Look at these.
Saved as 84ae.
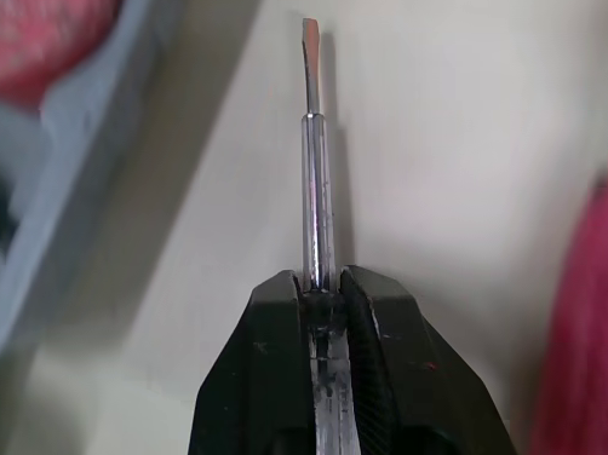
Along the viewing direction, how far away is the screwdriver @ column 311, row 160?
0.10 metres
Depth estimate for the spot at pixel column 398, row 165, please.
0.10 metres
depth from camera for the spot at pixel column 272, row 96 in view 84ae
0.10 metres
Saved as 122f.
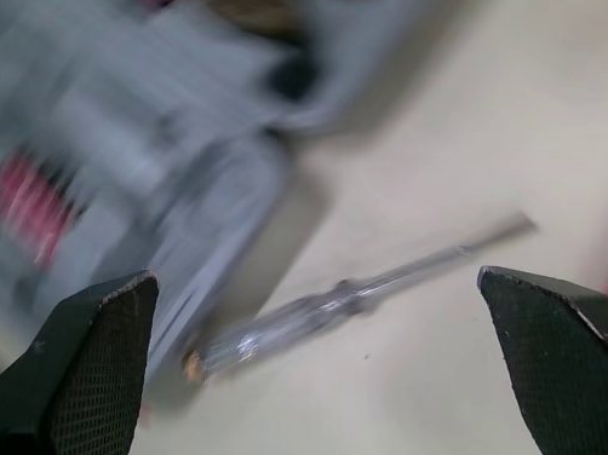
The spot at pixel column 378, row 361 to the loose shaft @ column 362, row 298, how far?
0.02 metres
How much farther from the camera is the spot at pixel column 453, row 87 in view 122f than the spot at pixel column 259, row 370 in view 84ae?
0.10 metres
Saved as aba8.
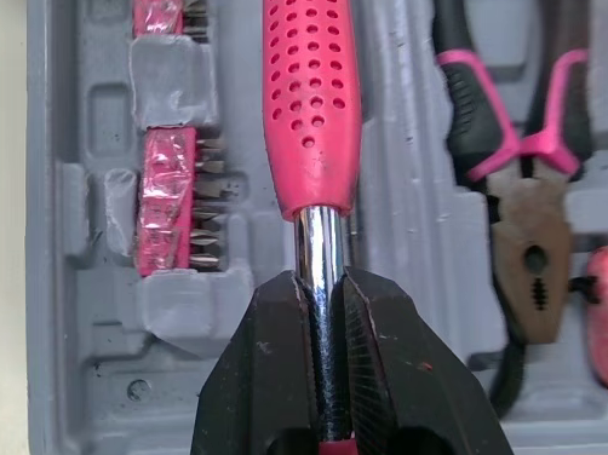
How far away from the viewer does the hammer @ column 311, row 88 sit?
0.11 metres
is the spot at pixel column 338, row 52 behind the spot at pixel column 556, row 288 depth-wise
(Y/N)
N
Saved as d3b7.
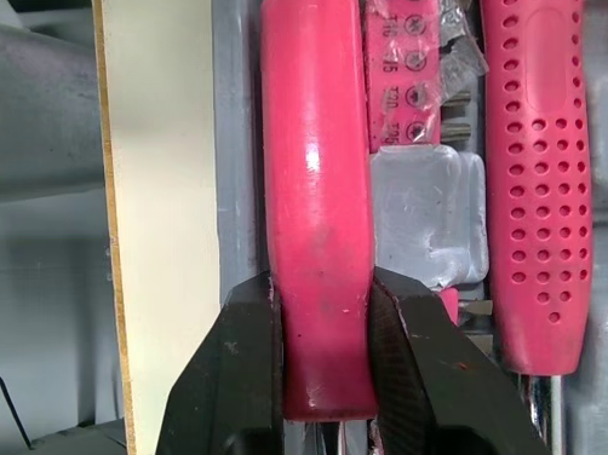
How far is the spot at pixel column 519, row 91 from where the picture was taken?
0.11 metres
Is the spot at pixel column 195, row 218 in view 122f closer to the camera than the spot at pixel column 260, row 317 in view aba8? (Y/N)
N
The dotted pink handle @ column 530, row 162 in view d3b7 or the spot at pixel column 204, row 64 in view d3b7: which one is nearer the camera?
The dotted pink handle @ column 530, row 162 in view d3b7
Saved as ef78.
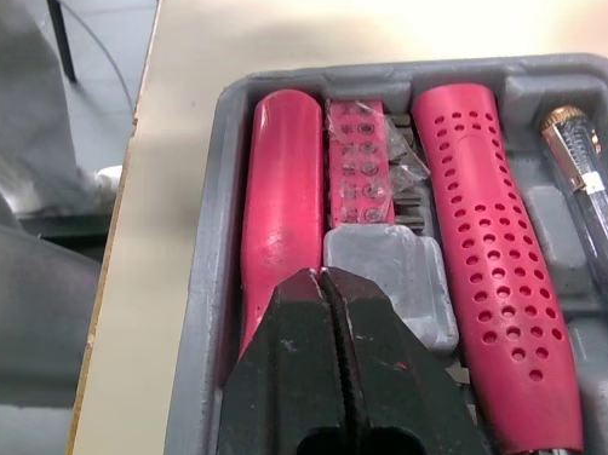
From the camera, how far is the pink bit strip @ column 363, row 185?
0.12 metres
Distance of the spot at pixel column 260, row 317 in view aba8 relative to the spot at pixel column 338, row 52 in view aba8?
0.07 metres
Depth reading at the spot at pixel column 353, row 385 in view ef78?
0.06 metres
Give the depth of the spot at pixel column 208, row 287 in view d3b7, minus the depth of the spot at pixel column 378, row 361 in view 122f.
-0.03 metres
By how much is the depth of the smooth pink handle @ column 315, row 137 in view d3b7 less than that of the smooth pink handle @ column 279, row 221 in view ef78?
0.03 metres
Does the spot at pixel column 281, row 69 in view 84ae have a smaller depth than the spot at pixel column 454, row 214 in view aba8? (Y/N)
Y
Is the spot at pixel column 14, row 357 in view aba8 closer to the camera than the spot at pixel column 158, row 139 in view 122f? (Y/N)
Y
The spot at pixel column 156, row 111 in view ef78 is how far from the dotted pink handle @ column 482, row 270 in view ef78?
0.13 metres
